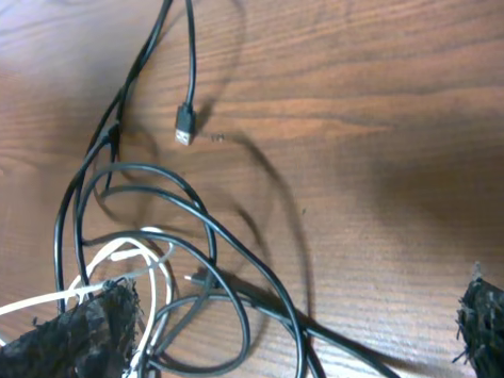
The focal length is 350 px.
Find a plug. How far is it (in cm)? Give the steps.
Position in the image: (184, 122)
Edge pixels: (184, 144), (186, 103)
Apparent span = √((186 − 184)² + (144 − 103)²) = 41 px
Physical span ≈ 3.2 cm
Depth = focal length × physical span / apparent span = 350 × 3.2 / 41 = 27.3 cm
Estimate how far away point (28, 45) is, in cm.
46.3
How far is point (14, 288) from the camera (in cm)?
34.4
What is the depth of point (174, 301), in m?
0.246
